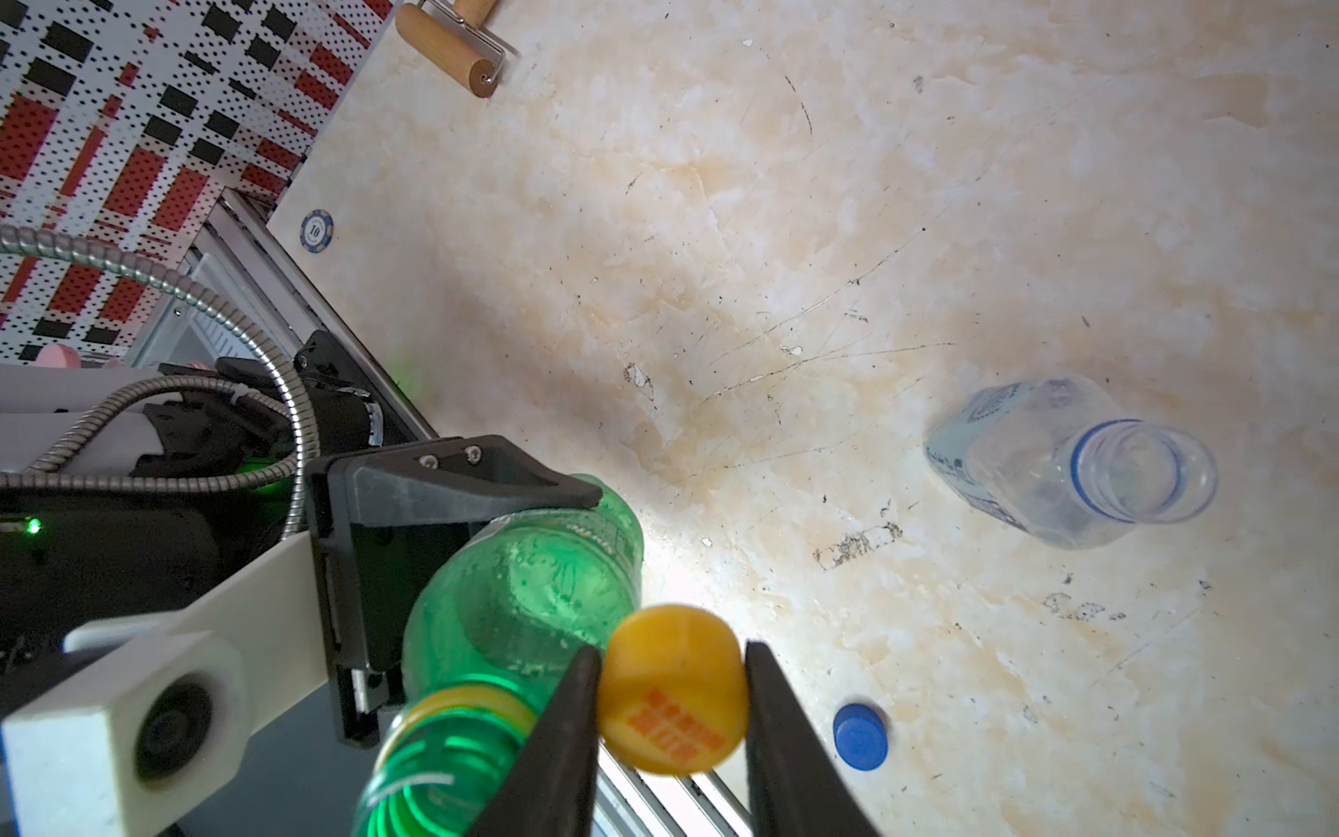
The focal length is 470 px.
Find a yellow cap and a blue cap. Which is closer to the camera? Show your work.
Yellow cap: pixel (671, 713), depth ≈ 8.2 cm
Blue cap: pixel (858, 725), depth ≈ 29.5 cm
Depths: 8.2 < 29.5
Closer to the camera: yellow cap
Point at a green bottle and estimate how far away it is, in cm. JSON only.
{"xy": [537, 591], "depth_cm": 12.3}
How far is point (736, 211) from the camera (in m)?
0.347
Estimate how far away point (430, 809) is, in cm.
8.4
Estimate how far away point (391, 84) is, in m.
0.448
